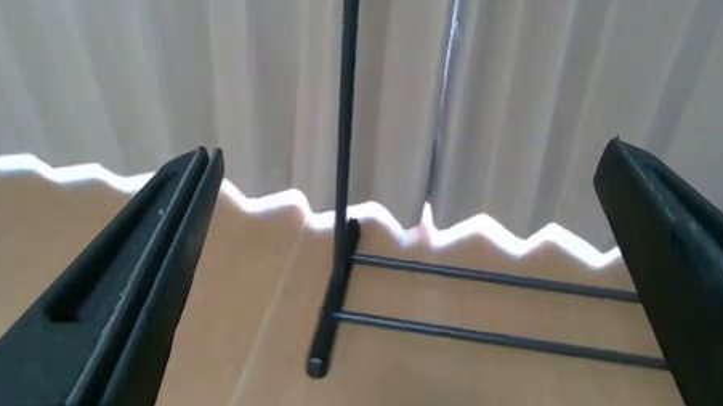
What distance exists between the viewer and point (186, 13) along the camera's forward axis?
1035 mm

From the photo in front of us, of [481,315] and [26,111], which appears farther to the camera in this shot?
[26,111]

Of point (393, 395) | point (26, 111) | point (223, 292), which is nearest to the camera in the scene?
point (393, 395)

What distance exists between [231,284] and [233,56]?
1.505 ft

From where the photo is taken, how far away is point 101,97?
117.0cm

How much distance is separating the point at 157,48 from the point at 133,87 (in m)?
0.128

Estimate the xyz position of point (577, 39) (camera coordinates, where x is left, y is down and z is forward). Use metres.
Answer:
(-0.381, -0.290, 0.918)

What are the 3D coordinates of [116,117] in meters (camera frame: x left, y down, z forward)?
(0.559, -0.195, 1.201)

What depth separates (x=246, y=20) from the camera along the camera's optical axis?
989 millimetres

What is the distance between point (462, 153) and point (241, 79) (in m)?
0.480

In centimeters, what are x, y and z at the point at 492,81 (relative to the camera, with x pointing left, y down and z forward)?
(-25.1, -23.6, 100.7)

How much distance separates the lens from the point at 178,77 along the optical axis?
1112 millimetres

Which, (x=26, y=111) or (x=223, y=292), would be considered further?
(x=26, y=111)

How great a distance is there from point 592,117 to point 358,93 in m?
0.463

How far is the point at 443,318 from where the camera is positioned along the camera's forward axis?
103.3 cm

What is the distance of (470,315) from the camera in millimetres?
1042

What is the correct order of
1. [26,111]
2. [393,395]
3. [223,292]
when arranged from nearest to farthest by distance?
1. [393,395]
2. [223,292]
3. [26,111]

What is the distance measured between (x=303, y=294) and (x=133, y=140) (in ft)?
1.826

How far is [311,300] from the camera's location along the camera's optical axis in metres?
1.051

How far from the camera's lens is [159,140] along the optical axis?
1.207 meters

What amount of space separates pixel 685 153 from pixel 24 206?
145.3cm

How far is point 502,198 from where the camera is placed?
116.1 cm
